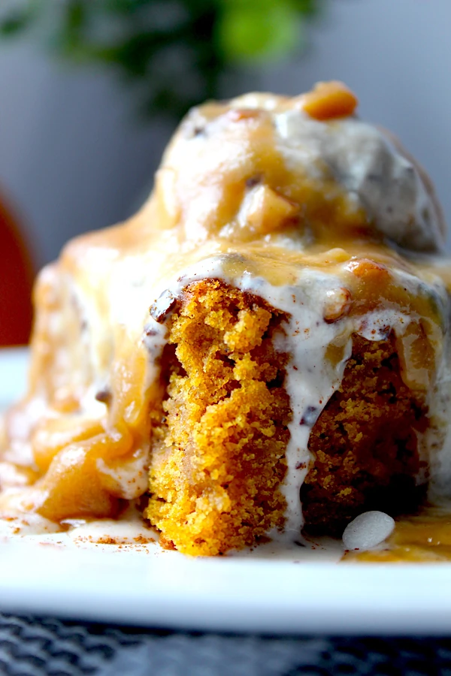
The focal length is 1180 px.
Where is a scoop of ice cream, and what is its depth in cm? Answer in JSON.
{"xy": [292, 171], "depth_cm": 22.1}
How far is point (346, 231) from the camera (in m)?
0.22
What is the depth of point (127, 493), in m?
0.21
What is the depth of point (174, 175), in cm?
23.3
